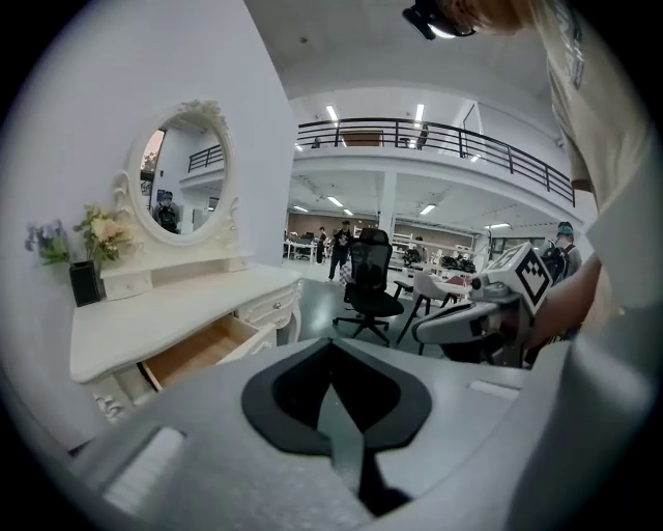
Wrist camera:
| depth difference (the spot at (415, 154) farther than the spot at (320, 329)) | 69 centimetres |
| real distance the spot at (433, 154) to the spot at (411, 263) | 216 centimetres |
| depth reading for the spot at (411, 263) | 283 centimetres |
| range to the spot at (436, 169) | 234 centimetres |
| lens-to-spot at (433, 154) distance | 226 centimetres |
| the spot at (390, 331) depth value | 177 centimetres |
